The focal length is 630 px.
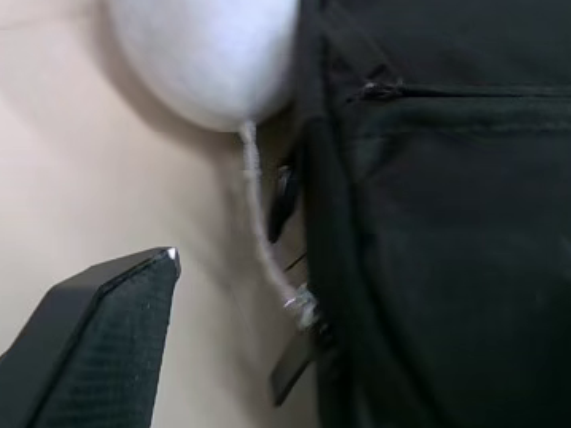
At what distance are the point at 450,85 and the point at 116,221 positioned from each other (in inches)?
3.58

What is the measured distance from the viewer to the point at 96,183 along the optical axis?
0.159 metres

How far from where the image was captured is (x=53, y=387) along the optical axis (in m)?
0.064

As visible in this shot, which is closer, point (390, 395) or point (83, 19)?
point (390, 395)

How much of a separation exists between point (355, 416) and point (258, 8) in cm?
11.2

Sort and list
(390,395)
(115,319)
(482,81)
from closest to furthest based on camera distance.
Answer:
(115,319), (390,395), (482,81)

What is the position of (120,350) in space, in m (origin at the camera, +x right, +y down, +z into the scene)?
(-0.020, 0.017, 0.079)

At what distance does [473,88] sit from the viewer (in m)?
0.162

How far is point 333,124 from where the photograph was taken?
0.459 feet

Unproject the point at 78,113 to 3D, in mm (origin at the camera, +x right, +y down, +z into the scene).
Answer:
(-55, -27, 171)

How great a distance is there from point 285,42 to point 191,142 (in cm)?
3.9

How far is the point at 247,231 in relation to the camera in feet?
0.532

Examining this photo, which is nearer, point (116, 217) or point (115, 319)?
point (115, 319)

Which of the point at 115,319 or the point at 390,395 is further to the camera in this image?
the point at 390,395

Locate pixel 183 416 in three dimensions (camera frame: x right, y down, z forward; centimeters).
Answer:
(-2.0, 4.0, 12.7)

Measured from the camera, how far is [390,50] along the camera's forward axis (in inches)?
6.53

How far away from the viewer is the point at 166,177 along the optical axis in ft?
0.539

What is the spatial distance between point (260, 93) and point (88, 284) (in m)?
0.107

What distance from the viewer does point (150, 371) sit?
8.9 centimetres

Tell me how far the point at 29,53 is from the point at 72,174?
0.046 meters

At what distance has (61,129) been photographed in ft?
0.547

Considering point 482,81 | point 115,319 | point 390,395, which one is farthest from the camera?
point 482,81
